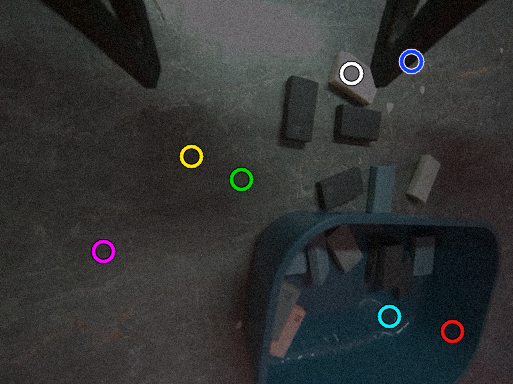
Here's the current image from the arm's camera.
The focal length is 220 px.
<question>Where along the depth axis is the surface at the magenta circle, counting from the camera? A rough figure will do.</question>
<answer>I'd estimate 151 mm.</answer>
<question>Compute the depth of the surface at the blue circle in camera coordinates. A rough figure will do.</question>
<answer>It's about 76 mm away.</answer>
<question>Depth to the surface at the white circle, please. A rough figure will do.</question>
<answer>Looks like 181 mm.</answer>
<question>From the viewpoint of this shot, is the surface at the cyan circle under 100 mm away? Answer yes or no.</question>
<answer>No.</answer>
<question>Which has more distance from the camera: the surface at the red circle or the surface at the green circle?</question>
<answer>The surface at the red circle lies farther out.</answer>
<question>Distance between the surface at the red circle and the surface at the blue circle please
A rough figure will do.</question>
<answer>Around 287 mm.</answer>
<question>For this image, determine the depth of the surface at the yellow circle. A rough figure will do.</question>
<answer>Somewhere near 161 mm.</answer>
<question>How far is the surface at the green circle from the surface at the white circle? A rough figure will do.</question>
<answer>Around 125 mm, point to point.</answer>
